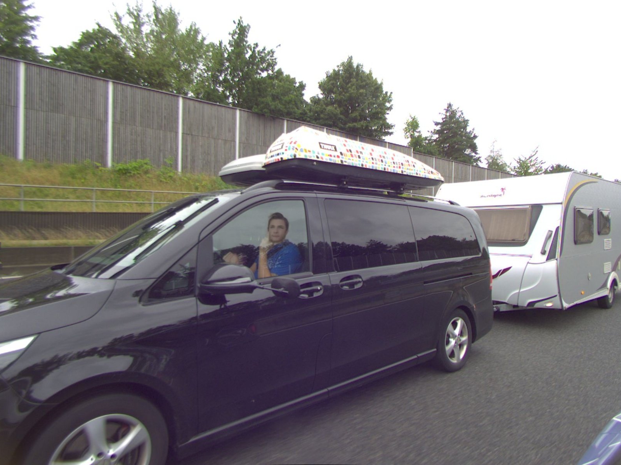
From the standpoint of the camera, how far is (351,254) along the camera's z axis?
3.40m

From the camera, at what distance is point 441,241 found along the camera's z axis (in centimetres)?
388

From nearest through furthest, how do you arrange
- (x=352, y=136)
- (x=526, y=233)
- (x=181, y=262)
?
1. (x=181, y=262)
2. (x=352, y=136)
3. (x=526, y=233)

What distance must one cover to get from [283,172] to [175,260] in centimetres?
153

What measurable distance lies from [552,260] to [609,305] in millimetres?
3135

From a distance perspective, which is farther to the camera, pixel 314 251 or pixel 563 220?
pixel 563 220

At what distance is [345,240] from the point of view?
3.43 meters

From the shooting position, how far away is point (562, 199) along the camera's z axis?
5917mm

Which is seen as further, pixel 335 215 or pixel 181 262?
pixel 335 215

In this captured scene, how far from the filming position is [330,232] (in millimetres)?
2809

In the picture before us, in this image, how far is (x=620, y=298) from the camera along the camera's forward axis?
8.41 meters

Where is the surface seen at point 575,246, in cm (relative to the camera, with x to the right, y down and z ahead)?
(415, 21, 598)

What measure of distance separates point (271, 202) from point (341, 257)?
2.47ft

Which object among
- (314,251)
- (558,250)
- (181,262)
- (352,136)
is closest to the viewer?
(314,251)

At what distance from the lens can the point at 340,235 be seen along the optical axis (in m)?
3.56

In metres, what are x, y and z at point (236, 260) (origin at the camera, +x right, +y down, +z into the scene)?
(-0.52, 0.19, 2.75)

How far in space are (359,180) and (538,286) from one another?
404 cm

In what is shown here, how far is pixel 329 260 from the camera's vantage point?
11.0 ft

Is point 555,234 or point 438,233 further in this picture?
point 555,234

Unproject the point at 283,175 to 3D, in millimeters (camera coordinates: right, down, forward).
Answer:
(-286, -592, 4121)

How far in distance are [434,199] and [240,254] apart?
239cm

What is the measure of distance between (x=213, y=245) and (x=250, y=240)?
37 centimetres

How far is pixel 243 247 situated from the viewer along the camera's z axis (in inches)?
111
